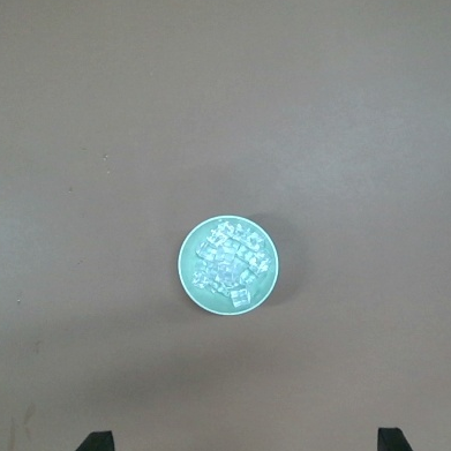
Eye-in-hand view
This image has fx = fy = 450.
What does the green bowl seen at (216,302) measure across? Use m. 0.136m
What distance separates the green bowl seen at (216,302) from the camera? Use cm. 61.6cm
